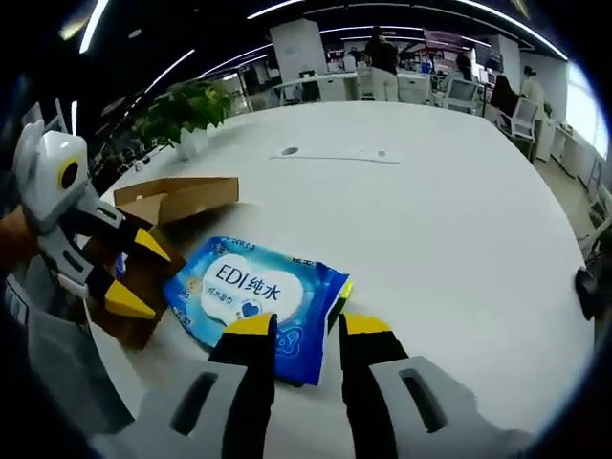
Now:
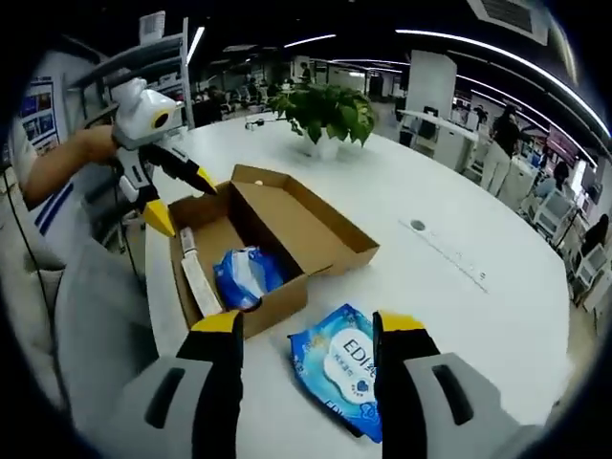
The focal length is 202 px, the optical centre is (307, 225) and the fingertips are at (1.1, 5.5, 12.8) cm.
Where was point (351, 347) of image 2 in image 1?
[224, 273]
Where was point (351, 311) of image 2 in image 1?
[217, 241]
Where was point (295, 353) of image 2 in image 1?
[174, 304]
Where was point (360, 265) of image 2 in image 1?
[229, 206]
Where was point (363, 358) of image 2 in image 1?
[240, 277]
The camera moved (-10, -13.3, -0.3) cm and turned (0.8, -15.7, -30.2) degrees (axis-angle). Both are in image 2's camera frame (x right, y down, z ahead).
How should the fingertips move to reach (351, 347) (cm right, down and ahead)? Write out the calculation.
Same point in image 1: (224, 273)
Lens distortion: too large to triangulate
Depth by eye ≈ 21.0 cm
Right of the camera ≈ 5.4 cm
Down from the camera ≈ 14.9 cm
Offset = (right, down, depth) - fingertips = (5.4, 14.9, 21.0) - (1.1, 5.5, 12.8) = (4.3, 9.4, 8.2) cm
Between the fingers? no
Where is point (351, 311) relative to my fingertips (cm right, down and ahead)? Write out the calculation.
Same point in image 1: (217, 241)
Lens distortion: too large to triangulate
Depth by eye ≈ 24.8 cm
Right of the camera ≈ 5.9 cm
Down from the camera ≈ 11.4 cm
Offset = (right, down, depth) - fingertips = (5.9, 11.4, 24.8) - (1.1, 5.5, 12.8) = (4.8, 5.9, 12.0) cm
Between the fingers? no
